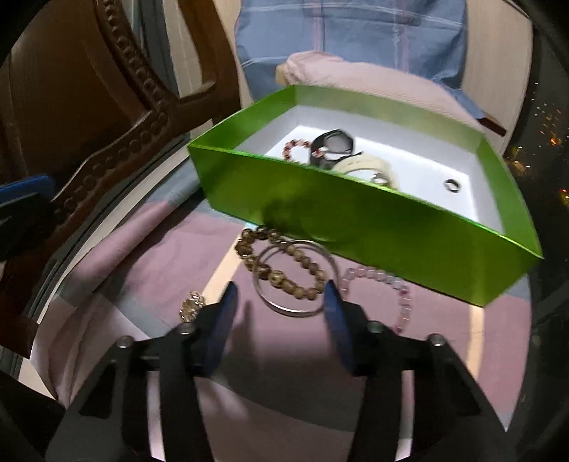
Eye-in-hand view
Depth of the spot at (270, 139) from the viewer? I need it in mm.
264 mm
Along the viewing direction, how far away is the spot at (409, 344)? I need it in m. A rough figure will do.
0.07 m
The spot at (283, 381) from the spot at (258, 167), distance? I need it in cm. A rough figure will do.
14 cm
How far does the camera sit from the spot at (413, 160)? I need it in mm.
240 mm
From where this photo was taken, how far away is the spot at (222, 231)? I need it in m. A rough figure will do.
0.19 m
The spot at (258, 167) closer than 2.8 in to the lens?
No
